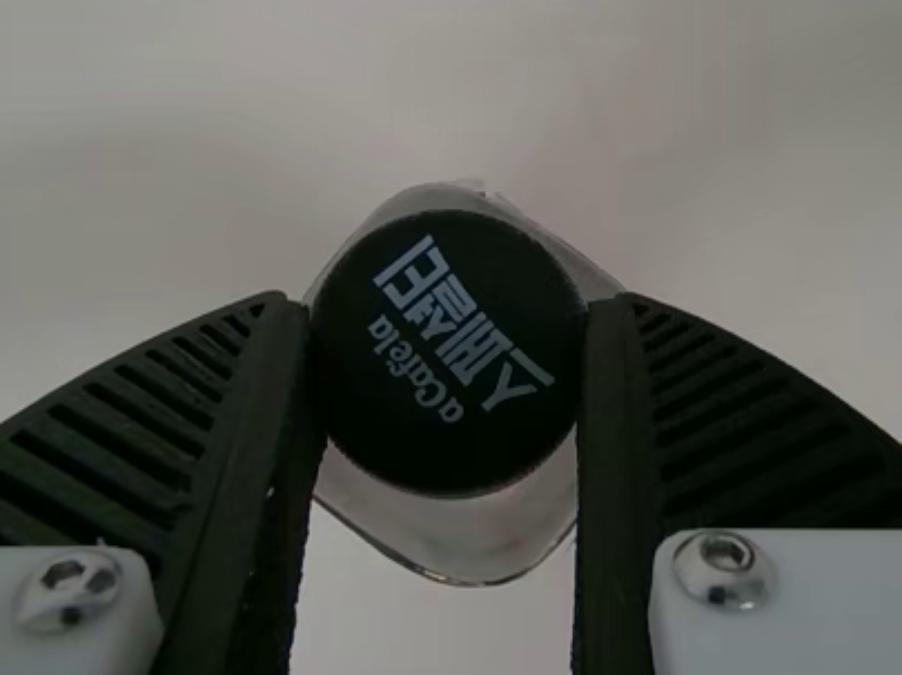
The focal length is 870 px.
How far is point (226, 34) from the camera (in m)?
0.319
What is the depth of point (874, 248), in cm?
30.9
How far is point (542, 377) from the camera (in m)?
0.121
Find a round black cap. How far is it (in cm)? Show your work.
Position in the image: (448, 317)
Edges: (447, 210), (447, 495)
Span in the image = 495 - 210 = 285 px
True span ≈ 4.0 cm
Distance from the camera = focal length × true span / span in the image = 870 × 4.0 / 285 = 12.2 cm
